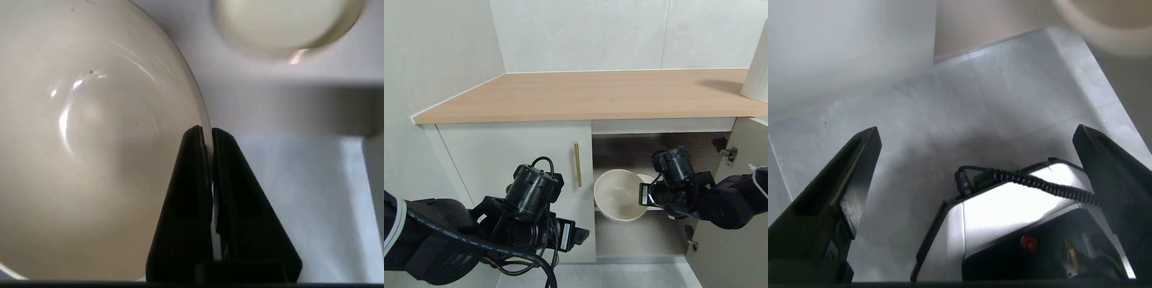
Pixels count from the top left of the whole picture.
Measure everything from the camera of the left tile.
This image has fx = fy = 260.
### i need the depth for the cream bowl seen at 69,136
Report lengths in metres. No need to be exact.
0.18

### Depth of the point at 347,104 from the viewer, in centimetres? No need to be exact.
51

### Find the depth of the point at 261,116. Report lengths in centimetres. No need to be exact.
54

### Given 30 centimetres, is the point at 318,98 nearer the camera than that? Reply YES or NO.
NO

